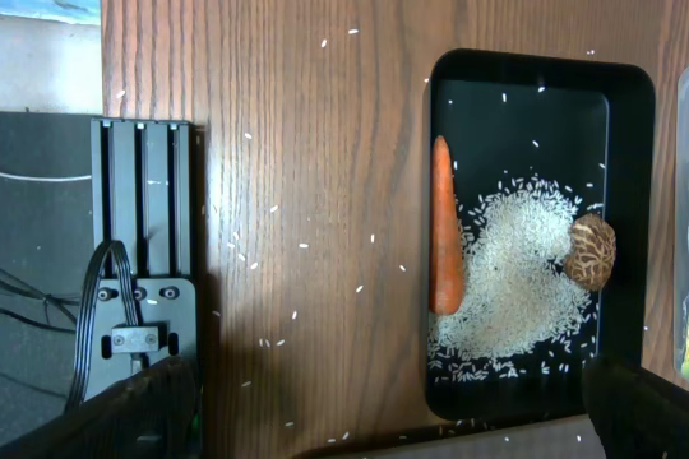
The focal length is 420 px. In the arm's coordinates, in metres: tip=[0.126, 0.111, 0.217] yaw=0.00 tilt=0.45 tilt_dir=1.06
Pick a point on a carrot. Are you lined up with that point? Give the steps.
Carrot: at (447, 263)
Going straight down, the gripper lands at: (319, 253)
Error right in the image ≈ 0.092 m
Error up in the image ≈ -0.005 m
Image right, in the arm's axes = (cos(yaw), sin(yaw)) = (cos(0.00), sin(0.00)) = (1.000, 0.000)
Image up, in the arm's axes = (-sin(yaw), cos(yaw)) = (0.000, 1.000)
Move = error right × image right + error up × image up = 0.092 × (1.000, 0.000) + (-0.005) × (0.000, 1.000) = (0.092, -0.005) m
Target = tip + move = (0.126, 0.111) + (0.092, -0.005) = (0.218, 0.106) m
Distance to move = √(0.092² + (-0.005)²) = 0.092 m
Lined up (within 0.02 m)? 0.092 ≥ 0.02, so no
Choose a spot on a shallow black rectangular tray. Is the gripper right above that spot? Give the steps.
Shallow black rectangular tray: at (586, 116)
Going straight down, the gripper lands at: (319, 253)
Error right in the image ≈ 0.223 m
Error up in the image ≈ 0.115 m
Image right, in the arm's axes = (cos(yaw), sin(yaw)) = (cos(0.00), sin(0.00)) = (1.000, 0.000)
Image up, in the arm's axes = (-sin(yaw), cos(yaw)) = (0.000, 1.000)
Move = error right × image right + error up × image up = 0.223 × (1.000, 0.000) + 0.115 × (0.000, 1.000) = (0.223, 0.115) m
Target = tip + move = (0.126, 0.111) + (0.223, 0.115) = (0.349, 0.226) m
Distance to move = √(0.223² + 0.115²) = 0.251 m
Lined up (within 0.02 m)? 0.251 ≥ 0.02, so no
